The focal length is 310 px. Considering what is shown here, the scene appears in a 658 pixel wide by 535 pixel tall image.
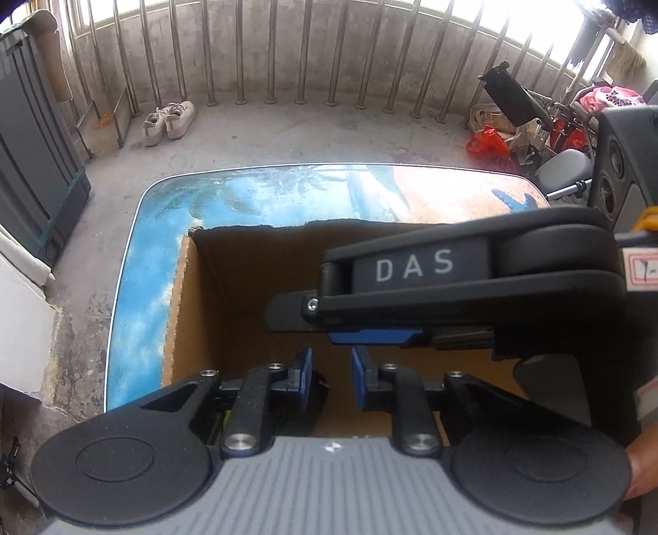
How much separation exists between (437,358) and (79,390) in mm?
891

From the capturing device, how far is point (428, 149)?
4.189ft

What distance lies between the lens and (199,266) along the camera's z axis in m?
0.177

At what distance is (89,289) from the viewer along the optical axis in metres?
0.740

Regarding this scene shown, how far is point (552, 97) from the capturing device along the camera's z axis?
3.829ft

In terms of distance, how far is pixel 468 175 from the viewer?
40.4cm

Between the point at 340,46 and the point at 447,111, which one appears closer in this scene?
the point at 340,46

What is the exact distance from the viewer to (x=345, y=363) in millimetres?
240

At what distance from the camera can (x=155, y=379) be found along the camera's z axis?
0.735 ft

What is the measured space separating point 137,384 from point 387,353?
0.222m

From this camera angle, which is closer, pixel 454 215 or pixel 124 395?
pixel 124 395

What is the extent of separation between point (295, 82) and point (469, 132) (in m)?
0.952

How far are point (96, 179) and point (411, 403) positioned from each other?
1.431 meters

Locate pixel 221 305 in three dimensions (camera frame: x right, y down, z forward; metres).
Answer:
(-0.081, 0.018, 0.218)

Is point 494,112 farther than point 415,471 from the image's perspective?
Yes

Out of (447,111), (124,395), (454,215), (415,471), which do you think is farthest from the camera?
(447,111)

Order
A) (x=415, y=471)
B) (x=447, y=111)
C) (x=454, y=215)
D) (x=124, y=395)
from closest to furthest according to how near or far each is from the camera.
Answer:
(x=415, y=471), (x=124, y=395), (x=454, y=215), (x=447, y=111)

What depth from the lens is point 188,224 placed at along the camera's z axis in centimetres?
30.6

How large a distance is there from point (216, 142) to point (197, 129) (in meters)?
0.163

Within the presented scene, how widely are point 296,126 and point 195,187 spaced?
3.524ft

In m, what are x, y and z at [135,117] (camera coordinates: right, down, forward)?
(-1.039, -0.873, 1.216)

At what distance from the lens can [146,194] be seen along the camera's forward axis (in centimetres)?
32.2

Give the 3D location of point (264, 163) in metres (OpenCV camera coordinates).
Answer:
(-0.249, -0.443, 1.087)
